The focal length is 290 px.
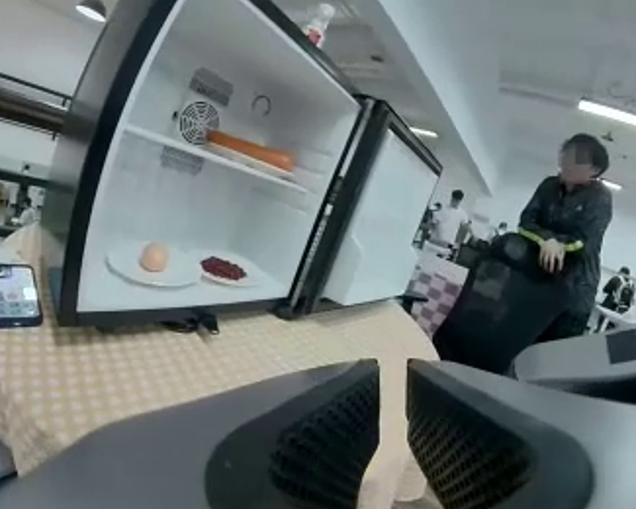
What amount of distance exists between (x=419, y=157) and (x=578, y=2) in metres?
2.867

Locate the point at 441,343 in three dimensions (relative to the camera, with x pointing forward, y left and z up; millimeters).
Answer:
(1367, -591, -458)

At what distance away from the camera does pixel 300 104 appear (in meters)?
0.605

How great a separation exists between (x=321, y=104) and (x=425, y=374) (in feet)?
1.938

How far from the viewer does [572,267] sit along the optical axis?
3.163 feet

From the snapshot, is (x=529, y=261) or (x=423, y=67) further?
(x=423, y=67)

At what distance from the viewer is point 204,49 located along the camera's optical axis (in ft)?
1.522

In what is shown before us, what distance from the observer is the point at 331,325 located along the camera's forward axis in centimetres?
66.8

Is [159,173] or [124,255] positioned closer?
[124,255]

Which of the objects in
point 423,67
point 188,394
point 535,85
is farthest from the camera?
point 535,85

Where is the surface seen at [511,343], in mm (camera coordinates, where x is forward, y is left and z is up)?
(1106, -822, -421)

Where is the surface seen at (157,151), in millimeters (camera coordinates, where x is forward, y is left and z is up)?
(515, 302, 178)

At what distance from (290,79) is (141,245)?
0.407 metres

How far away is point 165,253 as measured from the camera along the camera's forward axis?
1.603 ft

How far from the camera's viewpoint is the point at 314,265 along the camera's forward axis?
61.1cm

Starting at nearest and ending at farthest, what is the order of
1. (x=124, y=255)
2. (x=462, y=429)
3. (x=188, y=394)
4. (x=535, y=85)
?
(x=462, y=429) → (x=188, y=394) → (x=124, y=255) → (x=535, y=85)

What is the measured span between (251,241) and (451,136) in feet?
10.589

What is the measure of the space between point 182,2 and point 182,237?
17.69 inches

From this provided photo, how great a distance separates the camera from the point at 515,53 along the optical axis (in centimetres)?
250.0

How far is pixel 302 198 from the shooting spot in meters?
0.606

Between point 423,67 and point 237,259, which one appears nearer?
point 237,259

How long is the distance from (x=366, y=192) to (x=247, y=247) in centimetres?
30.3

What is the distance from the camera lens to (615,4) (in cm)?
113.9
